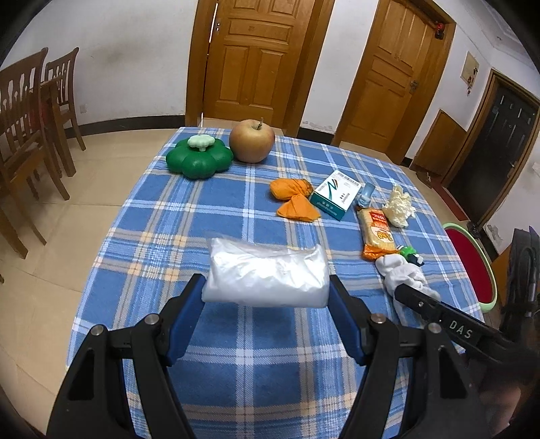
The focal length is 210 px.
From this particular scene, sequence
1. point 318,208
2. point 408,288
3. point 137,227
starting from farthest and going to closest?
point 318,208
point 137,227
point 408,288

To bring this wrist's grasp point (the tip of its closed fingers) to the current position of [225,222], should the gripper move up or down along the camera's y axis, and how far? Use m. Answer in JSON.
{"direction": "up", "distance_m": 0.037}

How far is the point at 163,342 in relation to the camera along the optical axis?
62 millimetres

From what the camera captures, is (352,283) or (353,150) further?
(353,150)

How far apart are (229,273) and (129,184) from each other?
1.260 m

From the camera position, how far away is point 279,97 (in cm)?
164.2

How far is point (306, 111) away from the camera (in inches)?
62.33

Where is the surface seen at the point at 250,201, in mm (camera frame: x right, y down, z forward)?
(-21, -28, 252)

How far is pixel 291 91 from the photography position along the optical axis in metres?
1.596

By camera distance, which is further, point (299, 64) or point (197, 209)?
point (299, 64)

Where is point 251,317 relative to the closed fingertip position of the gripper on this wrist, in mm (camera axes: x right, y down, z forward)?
(-13, 41, 26)

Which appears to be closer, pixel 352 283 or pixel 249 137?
pixel 352 283

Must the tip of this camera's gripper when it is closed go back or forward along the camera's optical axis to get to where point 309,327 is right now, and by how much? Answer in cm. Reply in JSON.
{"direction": "forward", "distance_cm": 2.8}

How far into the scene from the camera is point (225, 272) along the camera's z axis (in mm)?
101

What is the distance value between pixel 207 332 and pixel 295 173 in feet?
0.837

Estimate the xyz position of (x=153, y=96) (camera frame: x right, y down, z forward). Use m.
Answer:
(-0.952, -1.059, 1.287)

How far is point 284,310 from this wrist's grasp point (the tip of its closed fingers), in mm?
55

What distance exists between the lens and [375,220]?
0.243 meters

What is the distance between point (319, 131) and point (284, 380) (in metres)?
1.932

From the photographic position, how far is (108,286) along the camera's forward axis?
14.0cm

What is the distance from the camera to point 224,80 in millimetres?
1524

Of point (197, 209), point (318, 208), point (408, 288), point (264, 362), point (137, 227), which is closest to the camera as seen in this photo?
point (264, 362)

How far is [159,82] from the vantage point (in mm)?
1211

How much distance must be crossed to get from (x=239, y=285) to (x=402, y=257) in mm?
190

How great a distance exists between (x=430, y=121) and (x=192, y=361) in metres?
2.700

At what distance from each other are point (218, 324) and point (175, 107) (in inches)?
70.94

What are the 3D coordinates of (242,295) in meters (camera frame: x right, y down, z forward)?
(-0.013, 0.036, 0.101)
